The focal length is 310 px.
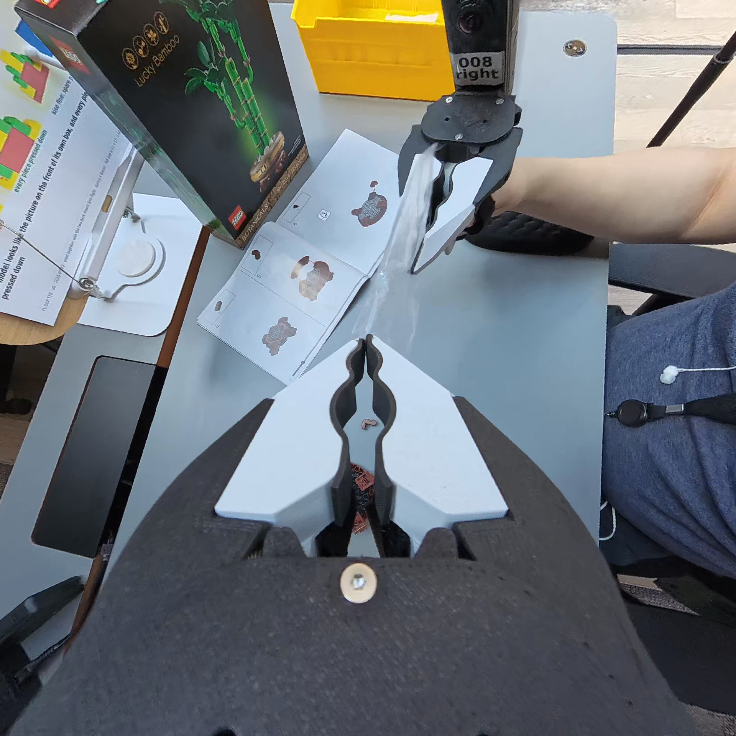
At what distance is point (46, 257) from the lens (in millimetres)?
294

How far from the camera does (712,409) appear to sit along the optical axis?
0.301 meters

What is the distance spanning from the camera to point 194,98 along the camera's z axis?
299 mm

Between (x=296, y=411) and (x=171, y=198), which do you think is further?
(x=171, y=198)

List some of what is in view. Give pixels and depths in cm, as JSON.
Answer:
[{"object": "grey counter", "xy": [498, 358], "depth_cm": 40.8}, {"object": "open instruction booklet", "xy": [303, 286], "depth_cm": 44.1}, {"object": "yellow bin", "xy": [374, 51], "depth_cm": 44.1}]

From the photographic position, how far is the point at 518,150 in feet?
1.534

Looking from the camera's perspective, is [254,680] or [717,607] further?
[717,607]

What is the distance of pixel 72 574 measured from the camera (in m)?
0.391

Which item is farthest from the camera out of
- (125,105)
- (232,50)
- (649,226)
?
(649,226)

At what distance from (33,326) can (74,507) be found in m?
0.257

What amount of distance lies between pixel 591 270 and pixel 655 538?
1.188ft

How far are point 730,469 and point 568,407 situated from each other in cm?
14.0

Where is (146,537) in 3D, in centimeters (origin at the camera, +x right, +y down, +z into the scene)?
(-4.3, 3.3, 6.0)

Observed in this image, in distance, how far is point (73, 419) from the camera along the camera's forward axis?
0.433m

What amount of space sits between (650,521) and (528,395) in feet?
0.696

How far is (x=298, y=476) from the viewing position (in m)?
0.072

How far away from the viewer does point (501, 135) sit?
234mm

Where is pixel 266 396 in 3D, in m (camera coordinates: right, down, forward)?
(-0.138, 0.039, 0.420)
